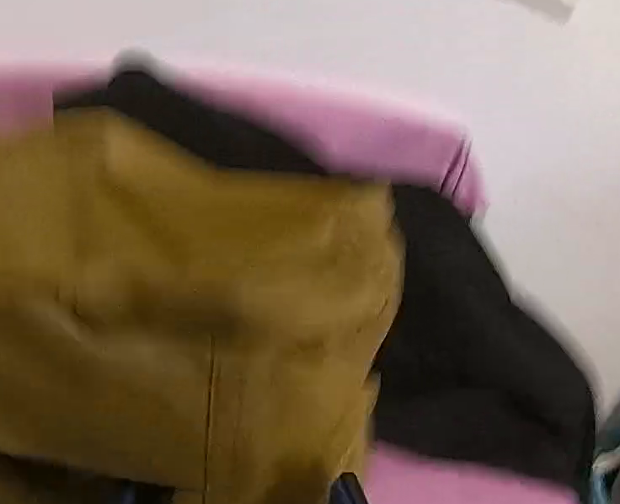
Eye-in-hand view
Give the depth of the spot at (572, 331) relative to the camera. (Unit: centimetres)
Roughly 50.4 centimetres.

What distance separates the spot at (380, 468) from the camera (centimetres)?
Depth: 19.8 centimetres.

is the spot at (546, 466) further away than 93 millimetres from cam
Yes.

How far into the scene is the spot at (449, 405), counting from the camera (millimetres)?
The depth is 207 millimetres.

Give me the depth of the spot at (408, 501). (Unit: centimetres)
Roughly 18.9 centimetres from the viewpoint.

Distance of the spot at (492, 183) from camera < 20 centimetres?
No.

